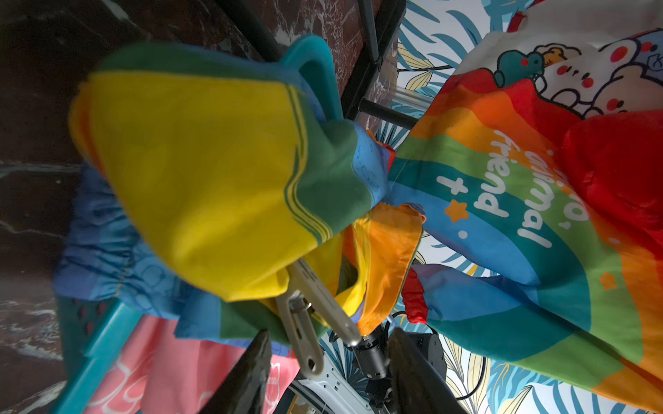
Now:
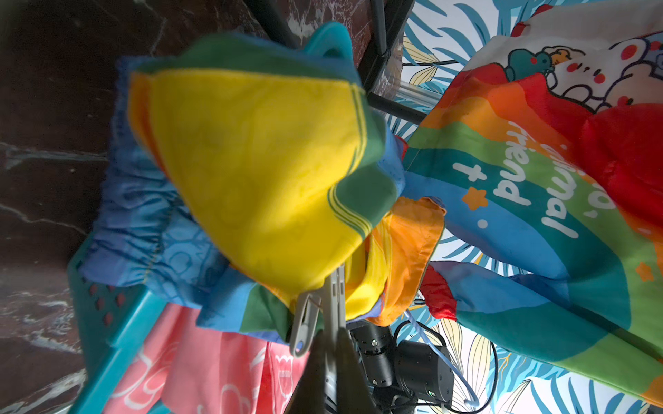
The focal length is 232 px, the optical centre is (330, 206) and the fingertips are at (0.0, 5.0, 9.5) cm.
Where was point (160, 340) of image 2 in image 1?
[137, 349]
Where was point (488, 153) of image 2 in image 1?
[471, 165]
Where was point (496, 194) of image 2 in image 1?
[476, 206]
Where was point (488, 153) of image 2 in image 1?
[471, 166]
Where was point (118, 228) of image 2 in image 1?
[88, 244]
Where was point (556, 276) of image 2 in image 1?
[528, 283]
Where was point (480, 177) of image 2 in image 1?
[461, 190]
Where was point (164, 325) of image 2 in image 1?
[141, 336]
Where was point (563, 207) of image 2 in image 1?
[539, 218]
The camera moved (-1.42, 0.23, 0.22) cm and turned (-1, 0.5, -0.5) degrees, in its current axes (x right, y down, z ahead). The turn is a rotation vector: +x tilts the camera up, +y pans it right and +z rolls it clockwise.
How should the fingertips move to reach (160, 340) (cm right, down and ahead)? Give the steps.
Same point in image 1: (137, 349)
Lens distortion: small
With the camera's turn undone = (137, 349) rotated by (1, -0.5, 0.5) degrees = (134, 343)
Parallax in x = 134 - 160 = -26 px
Pixels from centre = 134 - 330 = -196 px
Depth = (focal length × move right - pixels from centre × move ahead) / parallax = (232 × (-1.42) - (-196) × 0.22) / (-26) = (-329.44 - (-43.12)) / (-26) = -286.32 / (-26) = 11.0 cm
Right of the camera ≈ -8.1 cm
Down from the camera ≈ 6.0 cm
From the fingertips = (right, down, depth) - fingertips = (-8.1, 6.0, 11.0) - (0.0, 5.0, 9.5) = (-8.1, 1.0, 1.5) cm
Between the fingers? no
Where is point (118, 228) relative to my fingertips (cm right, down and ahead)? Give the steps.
Same point in image 1: (88, 244)
Lens distortion: small
With the camera's turn undone = (88, 244) rotated by (1, -0.5, 0.5) degrees = (84, 238)
Parallax in x = 84 - 118 = -34 px
Pixels from centre = 84 - 330 = -246 px
Depth = (focal length × move right - pixels from centre × move ahead) / parallax = (232 × (-1.42) - (-246) × 0.22) / (-34) = (-329.44 - (-54.12)) / (-34) = -275.32 / (-34) = 8.1 cm
Right of the camera = (x - centre x) × depth / focal length = (118 - 330) × 8.1 / 232 = -7.4 cm
Down from the camera = (y - centre y) × depth / focal length = (228 - 206) × 8.1 / 232 = 0.8 cm
From the fingertips = (right, down, depth) - fingertips = (-7.4, 0.8, 8.1) - (0.0, 5.0, 9.5) = (-7.4, -4.2, -1.4) cm
Between the fingers? no
